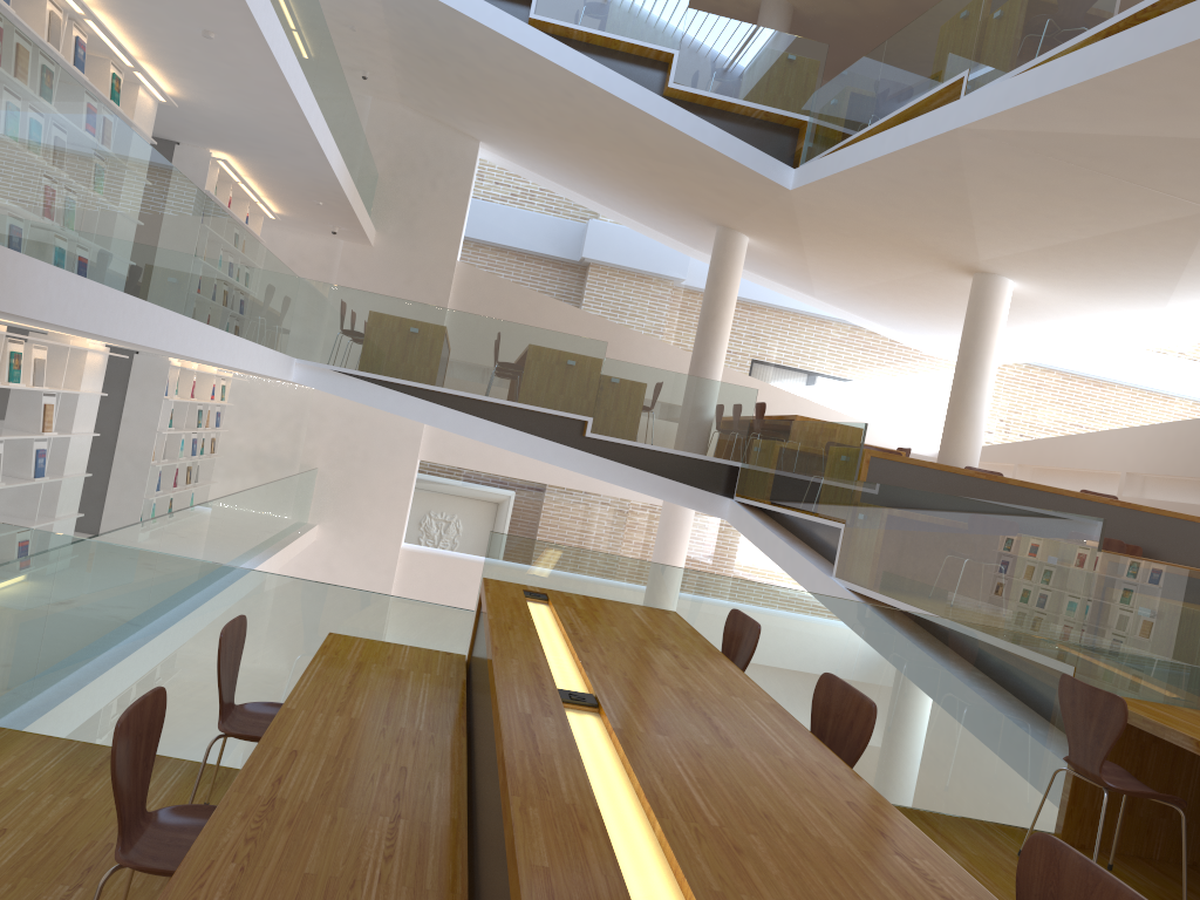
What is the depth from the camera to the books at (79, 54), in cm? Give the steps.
Opposite edges: (80, 36), (78, 69)
Actual size across the view ~ 22.0 cm
Size in pixels = sqrt((80 - 78)**2 + (69 - 36)**2) = 33 px
Focal length ~ 1040 px
Depth = focal length * actual size / size in pixels = 1040 * 22.0 / 33 = 693.3 cm
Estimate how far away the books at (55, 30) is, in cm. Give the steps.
Opposite edges: (56, 10), (54, 47)
Actual size across the view ~ 22.7 cm
Size in pixels = sqrt((56 - 54)**2 + (47 - 10)**2) = 37 px
Depth = focal length * actual size / size in pixels = 1040 * 22.7 / 37 = 638.1 cm
